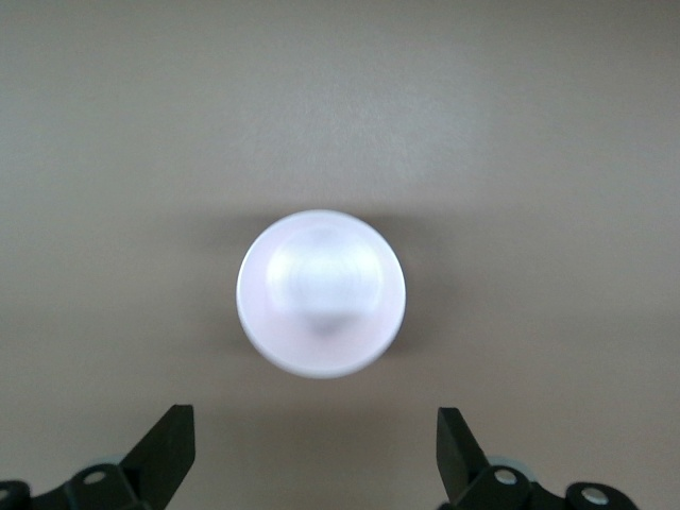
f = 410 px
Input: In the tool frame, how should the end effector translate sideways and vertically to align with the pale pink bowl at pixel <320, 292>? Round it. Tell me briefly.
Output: Go 0.01 m left and 0.02 m up.
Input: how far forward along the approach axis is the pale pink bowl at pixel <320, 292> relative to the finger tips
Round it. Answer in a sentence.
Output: The forward offset of the pale pink bowl at pixel <320, 292> from the gripper's fingertips along the gripper's axis is 0.17 m.
